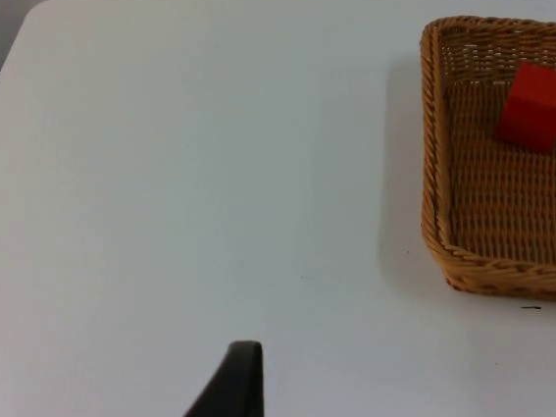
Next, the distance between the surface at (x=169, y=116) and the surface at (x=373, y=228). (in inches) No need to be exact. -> 9
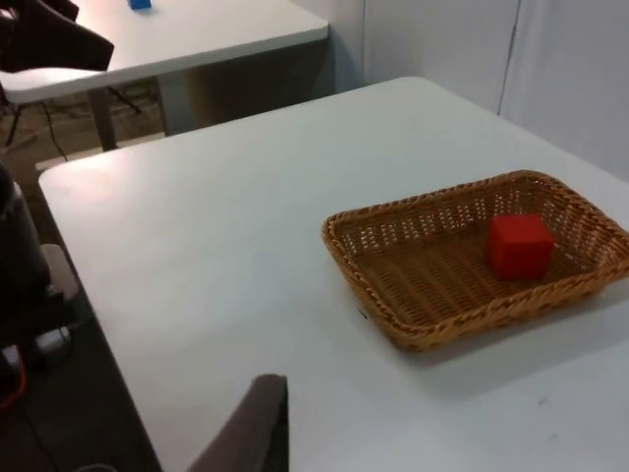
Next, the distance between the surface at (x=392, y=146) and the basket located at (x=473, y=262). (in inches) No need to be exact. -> 12
